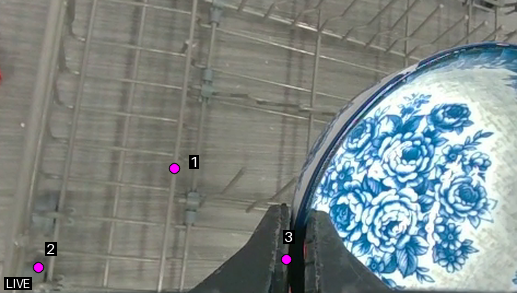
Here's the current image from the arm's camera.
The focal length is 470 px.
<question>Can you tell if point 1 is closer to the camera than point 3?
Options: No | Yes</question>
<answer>No</answer>
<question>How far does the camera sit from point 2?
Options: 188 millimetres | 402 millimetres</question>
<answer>402 millimetres</answer>
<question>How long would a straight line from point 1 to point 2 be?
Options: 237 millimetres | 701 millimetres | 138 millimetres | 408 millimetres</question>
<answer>138 millimetres</answer>
